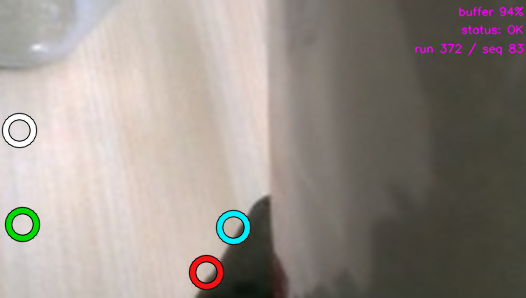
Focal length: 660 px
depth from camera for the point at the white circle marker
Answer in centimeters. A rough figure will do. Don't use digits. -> Nineteen centimetres.
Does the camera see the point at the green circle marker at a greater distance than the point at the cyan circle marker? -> No.
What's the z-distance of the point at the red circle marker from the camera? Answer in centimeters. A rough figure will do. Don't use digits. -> Twenty-one centimetres.
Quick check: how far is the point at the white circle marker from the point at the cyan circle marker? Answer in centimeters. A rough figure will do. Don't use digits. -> Seven centimetres.
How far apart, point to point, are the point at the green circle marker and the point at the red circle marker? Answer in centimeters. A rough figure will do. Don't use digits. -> Five centimetres.
